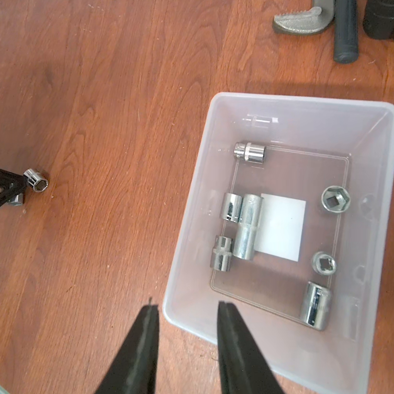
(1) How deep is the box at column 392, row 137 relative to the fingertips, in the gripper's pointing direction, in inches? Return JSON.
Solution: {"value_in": 2.8}
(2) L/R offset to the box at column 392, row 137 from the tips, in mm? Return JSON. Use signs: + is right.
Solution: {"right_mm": 109}
